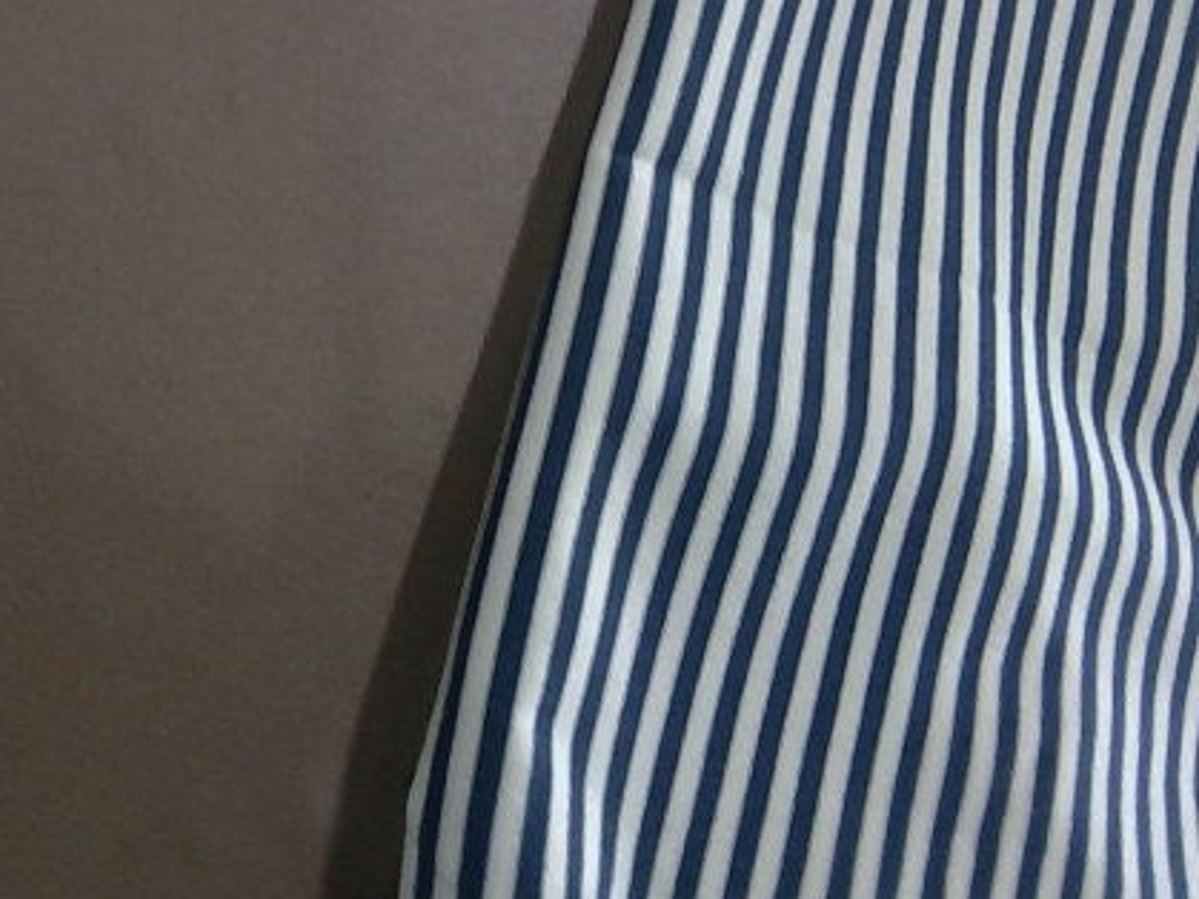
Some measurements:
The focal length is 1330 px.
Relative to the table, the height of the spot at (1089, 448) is zero centimetres.
